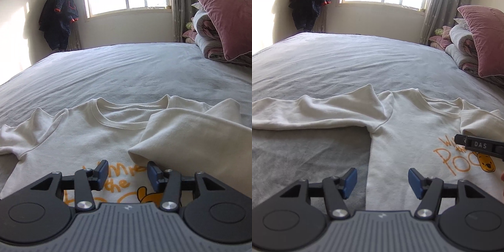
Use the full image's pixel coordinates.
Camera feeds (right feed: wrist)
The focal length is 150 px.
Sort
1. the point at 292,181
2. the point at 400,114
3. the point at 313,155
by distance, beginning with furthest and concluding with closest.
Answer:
1. the point at 400,114
2. the point at 313,155
3. the point at 292,181

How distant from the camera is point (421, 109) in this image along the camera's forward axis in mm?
304

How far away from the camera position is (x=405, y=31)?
191.4cm

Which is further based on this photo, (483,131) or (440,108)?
(440,108)

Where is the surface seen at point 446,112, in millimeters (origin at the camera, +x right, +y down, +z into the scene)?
(153, -32, 297)

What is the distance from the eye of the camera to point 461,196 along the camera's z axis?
6.5 centimetres

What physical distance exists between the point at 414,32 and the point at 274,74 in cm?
220.4

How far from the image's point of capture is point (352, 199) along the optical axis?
149 mm

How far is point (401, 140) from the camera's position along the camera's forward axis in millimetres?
223

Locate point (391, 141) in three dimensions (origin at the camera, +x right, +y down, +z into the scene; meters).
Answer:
(0.020, 0.023, 0.218)

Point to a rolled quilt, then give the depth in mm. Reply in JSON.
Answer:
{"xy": [464, 39], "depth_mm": 664}

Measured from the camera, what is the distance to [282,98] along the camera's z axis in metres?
0.287

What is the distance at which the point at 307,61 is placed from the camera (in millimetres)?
478

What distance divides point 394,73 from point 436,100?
18.2 centimetres

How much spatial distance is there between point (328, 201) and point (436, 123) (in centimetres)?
25.5

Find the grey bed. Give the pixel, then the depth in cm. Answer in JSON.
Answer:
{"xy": [337, 64], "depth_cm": 46.2}

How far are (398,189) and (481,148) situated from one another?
0.122 meters

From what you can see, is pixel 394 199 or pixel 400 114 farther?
pixel 400 114

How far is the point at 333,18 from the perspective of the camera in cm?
183.4
